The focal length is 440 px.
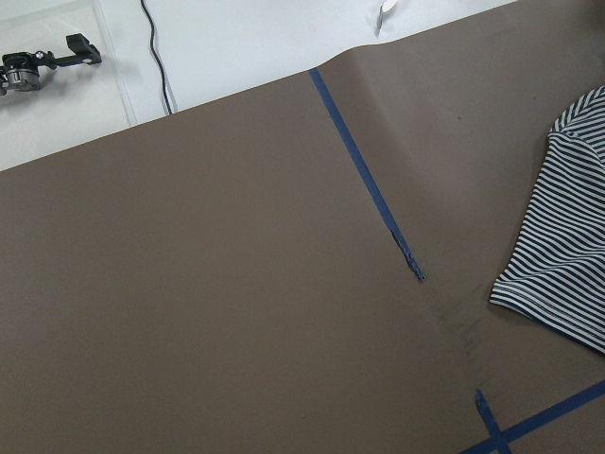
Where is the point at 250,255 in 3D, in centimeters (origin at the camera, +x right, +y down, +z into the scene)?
(-5.0, 2.5, 41.3)

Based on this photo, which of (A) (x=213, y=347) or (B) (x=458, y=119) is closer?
(A) (x=213, y=347)

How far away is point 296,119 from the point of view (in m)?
0.461

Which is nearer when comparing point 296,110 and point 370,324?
point 370,324

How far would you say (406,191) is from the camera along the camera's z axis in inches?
17.21

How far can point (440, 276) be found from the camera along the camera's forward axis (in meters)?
0.410

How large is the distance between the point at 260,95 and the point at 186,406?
1.029ft

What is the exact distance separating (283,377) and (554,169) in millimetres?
337

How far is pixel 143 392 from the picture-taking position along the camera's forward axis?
0.373 meters

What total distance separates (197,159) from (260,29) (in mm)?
276

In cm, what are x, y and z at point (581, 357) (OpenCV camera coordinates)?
(24.9, 11.4, 39.0)

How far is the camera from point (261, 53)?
0.603 m

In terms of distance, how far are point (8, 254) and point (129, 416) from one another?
7.51 inches

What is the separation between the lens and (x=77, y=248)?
0.412 meters

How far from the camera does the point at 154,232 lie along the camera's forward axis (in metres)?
0.419

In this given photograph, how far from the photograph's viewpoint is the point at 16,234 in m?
0.415

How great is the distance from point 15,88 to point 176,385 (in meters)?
0.439

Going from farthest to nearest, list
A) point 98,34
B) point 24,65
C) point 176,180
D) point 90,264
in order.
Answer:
point 98,34 > point 24,65 > point 176,180 > point 90,264

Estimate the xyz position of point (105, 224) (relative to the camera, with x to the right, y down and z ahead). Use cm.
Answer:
(-18.9, -0.5, 42.0)

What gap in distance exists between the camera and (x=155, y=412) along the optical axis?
368 mm

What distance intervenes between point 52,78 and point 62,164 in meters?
0.211

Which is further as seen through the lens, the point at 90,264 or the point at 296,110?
the point at 296,110

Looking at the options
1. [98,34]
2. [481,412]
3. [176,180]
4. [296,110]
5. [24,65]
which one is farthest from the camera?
[98,34]
